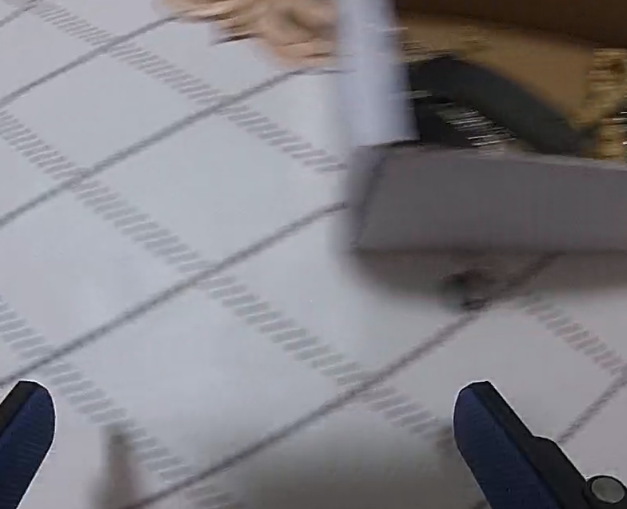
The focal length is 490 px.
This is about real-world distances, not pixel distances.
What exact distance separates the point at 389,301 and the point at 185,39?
0.447ft

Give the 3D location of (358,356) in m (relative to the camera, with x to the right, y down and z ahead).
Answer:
(0.015, 0.033, 0.155)

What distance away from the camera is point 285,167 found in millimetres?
174

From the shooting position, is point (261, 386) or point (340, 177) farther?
point (340, 177)

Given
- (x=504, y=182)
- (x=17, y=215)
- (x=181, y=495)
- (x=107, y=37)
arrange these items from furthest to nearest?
(x=107, y=37) → (x=17, y=215) → (x=181, y=495) → (x=504, y=182)

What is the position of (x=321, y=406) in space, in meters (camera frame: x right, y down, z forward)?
(0.003, 0.048, 0.149)

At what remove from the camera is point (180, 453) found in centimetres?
14.1

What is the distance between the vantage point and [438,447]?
14.8 centimetres

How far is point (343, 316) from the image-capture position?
159 millimetres

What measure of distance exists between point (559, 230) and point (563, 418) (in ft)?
0.217

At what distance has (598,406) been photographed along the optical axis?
0.509ft

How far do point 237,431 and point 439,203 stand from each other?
9.0cm

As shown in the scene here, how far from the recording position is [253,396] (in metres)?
0.148

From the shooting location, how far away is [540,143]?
0.398 feet

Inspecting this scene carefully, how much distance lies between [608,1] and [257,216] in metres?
0.197

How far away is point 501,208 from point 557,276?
0.060 meters

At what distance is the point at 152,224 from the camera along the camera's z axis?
0.535 ft

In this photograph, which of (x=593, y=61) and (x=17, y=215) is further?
(x=593, y=61)

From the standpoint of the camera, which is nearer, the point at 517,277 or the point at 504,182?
the point at 504,182

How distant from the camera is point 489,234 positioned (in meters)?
0.152

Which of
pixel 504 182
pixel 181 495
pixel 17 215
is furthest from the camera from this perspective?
pixel 17 215

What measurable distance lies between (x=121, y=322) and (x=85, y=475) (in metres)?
0.053

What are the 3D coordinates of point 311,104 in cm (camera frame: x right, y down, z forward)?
(0.0, -5.8, 18.4)
